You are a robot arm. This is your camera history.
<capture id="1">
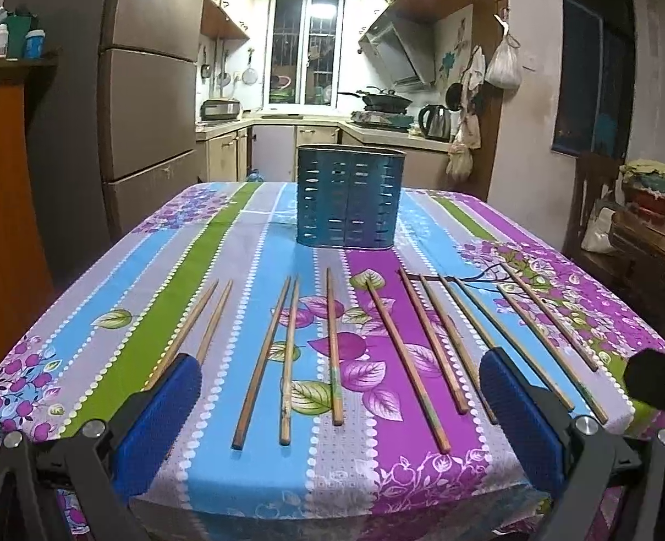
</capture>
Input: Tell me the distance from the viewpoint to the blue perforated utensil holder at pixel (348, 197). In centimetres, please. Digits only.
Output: 45.7
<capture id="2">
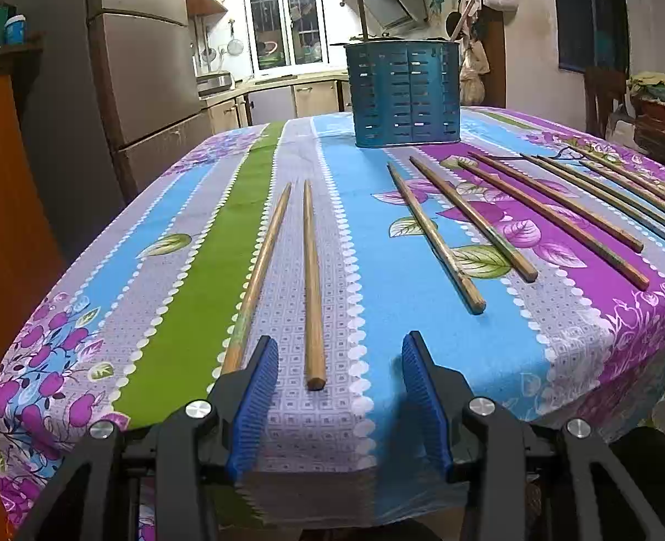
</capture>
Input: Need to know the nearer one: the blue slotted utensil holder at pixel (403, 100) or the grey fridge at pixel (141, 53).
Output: blue slotted utensil holder
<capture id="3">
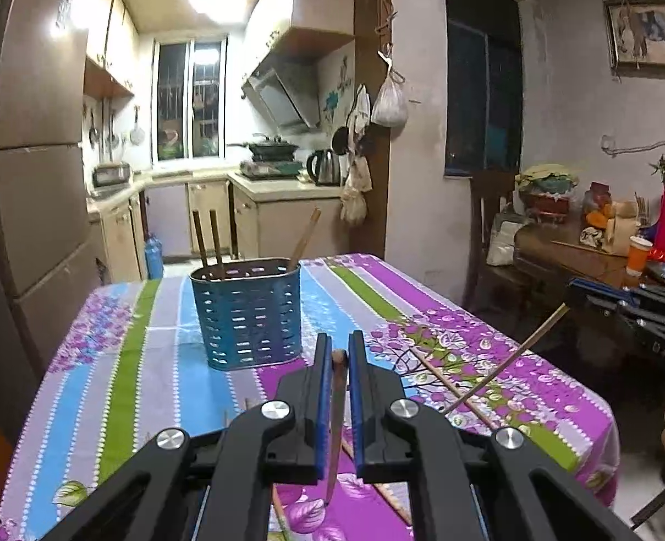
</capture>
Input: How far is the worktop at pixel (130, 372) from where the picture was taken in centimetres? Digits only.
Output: 42.8
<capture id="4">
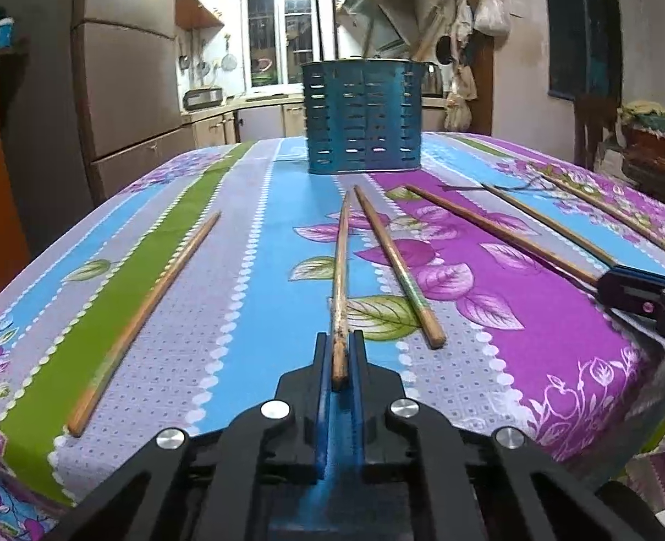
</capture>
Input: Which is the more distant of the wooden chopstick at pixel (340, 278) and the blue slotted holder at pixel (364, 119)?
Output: blue slotted holder
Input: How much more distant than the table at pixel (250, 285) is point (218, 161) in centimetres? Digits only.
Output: 34.9
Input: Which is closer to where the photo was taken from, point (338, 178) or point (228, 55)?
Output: point (338, 178)
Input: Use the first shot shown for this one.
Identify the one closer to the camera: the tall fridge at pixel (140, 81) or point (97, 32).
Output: point (97, 32)
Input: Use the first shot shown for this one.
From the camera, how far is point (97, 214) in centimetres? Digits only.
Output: 73.9
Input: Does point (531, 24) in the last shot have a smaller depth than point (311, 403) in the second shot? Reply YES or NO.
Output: NO
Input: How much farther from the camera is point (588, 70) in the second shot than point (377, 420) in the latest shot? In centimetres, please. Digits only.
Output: 111.3
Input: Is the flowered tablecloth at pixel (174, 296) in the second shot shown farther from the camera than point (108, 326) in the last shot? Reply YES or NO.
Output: YES
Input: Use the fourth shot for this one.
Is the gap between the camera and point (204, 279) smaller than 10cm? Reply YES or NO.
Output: NO
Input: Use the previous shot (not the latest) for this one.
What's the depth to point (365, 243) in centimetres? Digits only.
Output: 177.2
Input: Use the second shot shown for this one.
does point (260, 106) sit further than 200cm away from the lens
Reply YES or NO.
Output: YES
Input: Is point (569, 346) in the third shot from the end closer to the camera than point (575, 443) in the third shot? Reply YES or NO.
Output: YES
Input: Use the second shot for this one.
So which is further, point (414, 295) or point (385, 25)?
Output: point (385, 25)
